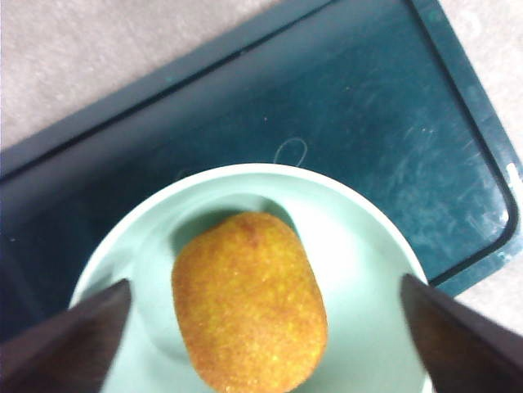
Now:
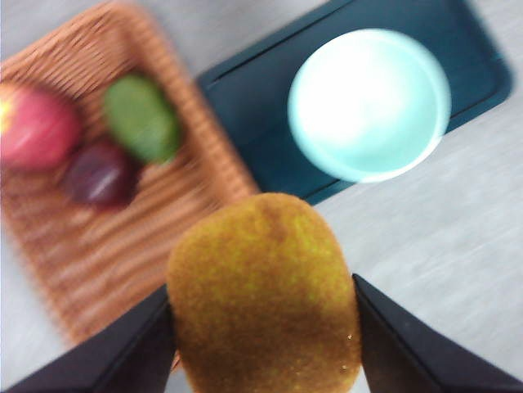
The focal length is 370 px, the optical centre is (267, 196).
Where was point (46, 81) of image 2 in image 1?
out of view
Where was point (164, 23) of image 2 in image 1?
out of view
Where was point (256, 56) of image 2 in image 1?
[33, 165]
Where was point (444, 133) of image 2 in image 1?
hidden
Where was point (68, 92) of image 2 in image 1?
out of view
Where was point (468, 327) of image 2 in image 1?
out of view
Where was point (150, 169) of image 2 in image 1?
out of view
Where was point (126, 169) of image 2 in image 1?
out of view
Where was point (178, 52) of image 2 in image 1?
out of view
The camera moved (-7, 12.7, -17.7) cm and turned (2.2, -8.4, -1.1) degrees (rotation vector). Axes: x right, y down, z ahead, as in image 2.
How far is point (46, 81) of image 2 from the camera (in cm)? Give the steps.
Same point in image 1: out of view, so can't triangulate
Depth ~ 32.6 cm
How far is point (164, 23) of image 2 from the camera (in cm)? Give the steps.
Same point in image 1: out of view, so can't triangulate
Depth ~ 37.0 cm
